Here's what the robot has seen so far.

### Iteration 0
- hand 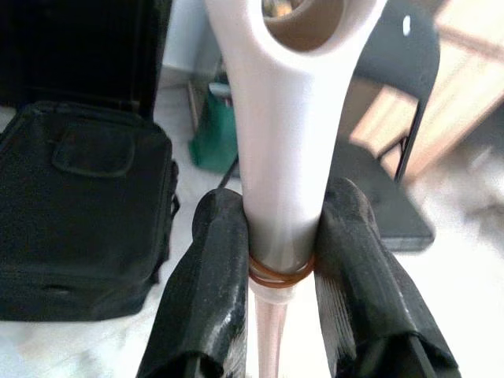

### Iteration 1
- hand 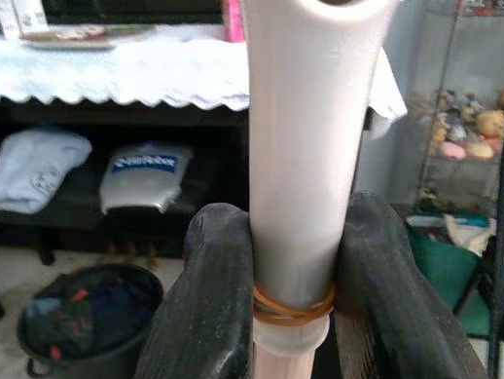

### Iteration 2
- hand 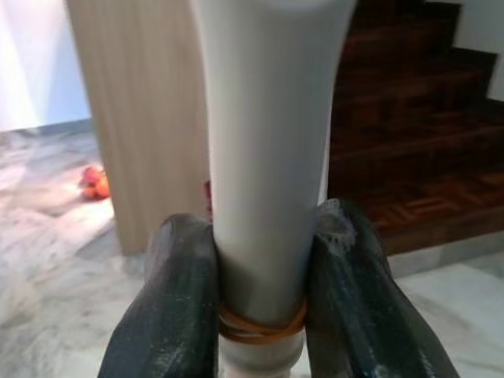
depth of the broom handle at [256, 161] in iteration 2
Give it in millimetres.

Its depth is about 70 mm.

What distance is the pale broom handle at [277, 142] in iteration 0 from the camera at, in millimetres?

67 mm.


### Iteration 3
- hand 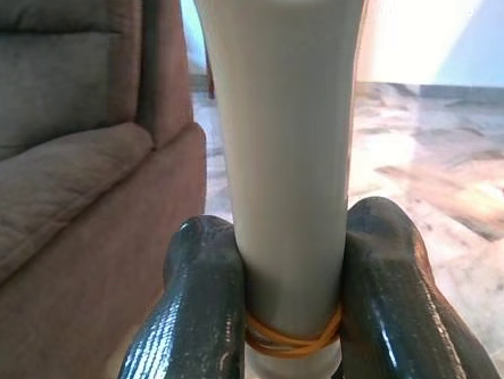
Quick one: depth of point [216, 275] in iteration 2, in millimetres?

Its depth is about 74 mm.

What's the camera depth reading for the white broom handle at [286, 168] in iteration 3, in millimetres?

Depth: 71 mm.

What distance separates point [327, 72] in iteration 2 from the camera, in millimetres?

Roughly 67 mm.

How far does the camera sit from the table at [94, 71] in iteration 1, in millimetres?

799 mm or so.

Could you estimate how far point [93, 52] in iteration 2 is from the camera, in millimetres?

It's 1183 mm away.

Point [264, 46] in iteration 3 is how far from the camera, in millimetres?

Somewhere near 62 mm.

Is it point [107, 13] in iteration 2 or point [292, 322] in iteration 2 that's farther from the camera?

Point [107, 13] in iteration 2 is farther.

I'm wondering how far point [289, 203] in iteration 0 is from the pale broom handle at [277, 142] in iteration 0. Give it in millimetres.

17 mm

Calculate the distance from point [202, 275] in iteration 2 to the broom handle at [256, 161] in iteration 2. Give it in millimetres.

~21 mm

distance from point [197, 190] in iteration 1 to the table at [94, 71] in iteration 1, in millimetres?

approx 314 mm

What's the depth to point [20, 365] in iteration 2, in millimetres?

1050 mm or so.

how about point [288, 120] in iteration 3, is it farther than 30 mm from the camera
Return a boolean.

True

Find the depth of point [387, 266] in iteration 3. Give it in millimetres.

Roughly 74 mm.

